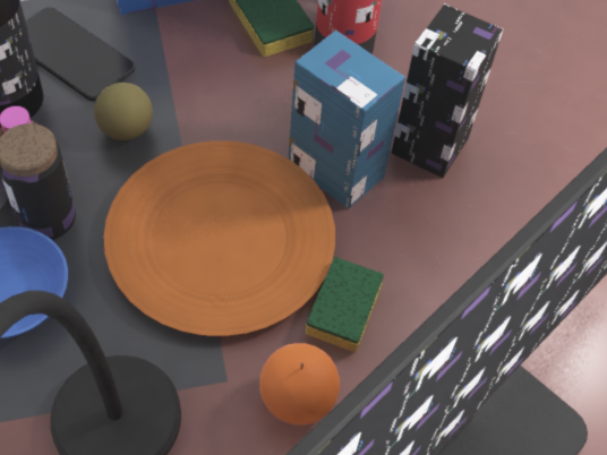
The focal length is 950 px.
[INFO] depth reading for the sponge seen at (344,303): 38.4 in
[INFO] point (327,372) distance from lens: 35.1 in
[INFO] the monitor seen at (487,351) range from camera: 25.4 in
